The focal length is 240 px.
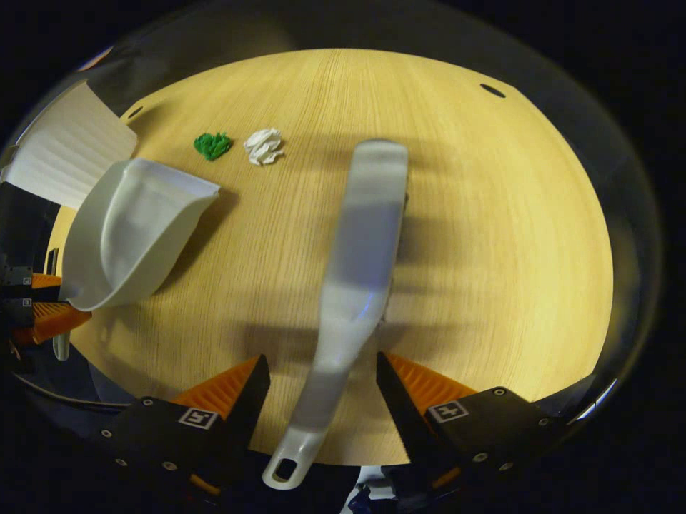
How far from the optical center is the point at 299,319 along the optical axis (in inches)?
6.37

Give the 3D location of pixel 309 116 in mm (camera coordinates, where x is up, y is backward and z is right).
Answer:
(171, -208, -27)

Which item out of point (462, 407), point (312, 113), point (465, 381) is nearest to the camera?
point (462, 407)

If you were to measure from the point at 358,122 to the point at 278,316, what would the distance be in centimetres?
21.8

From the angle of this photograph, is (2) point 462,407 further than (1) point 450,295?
No

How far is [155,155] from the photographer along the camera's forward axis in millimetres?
222

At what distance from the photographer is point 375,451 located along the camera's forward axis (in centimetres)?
12.8

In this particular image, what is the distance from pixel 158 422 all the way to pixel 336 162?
8.98 inches

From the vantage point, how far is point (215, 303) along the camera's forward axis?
0.552ft

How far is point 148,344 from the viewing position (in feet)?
0.530

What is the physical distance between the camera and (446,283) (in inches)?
6.31

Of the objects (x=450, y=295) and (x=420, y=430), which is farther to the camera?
(x=450, y=295)

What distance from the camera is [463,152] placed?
18.9 cm

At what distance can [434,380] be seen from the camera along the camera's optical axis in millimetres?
102

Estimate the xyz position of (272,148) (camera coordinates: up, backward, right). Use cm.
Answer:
(11.7, -19.1, -6.0)

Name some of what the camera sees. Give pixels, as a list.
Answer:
- grey plastic broom handle (348,315)

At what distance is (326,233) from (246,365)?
0.388 feet

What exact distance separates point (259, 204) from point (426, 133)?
17.9 cm
